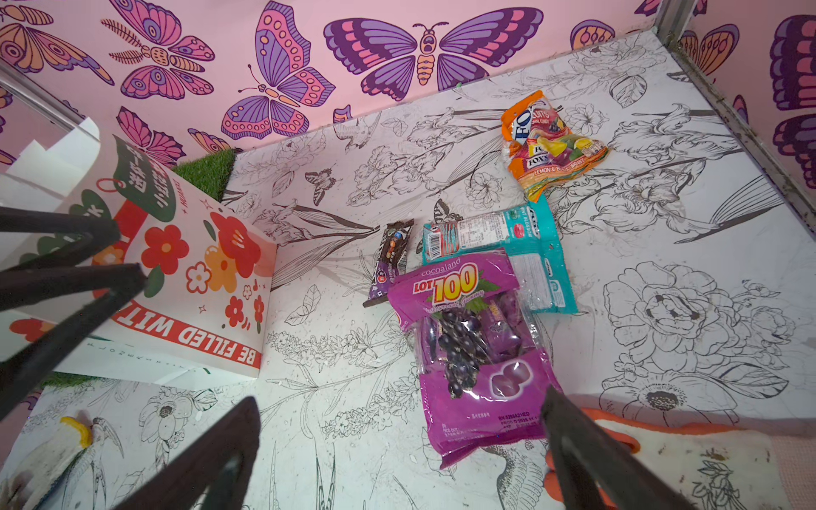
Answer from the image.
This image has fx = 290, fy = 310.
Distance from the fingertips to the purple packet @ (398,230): 12.1 in.
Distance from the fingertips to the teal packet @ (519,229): 11.5 in.
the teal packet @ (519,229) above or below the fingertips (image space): Above.
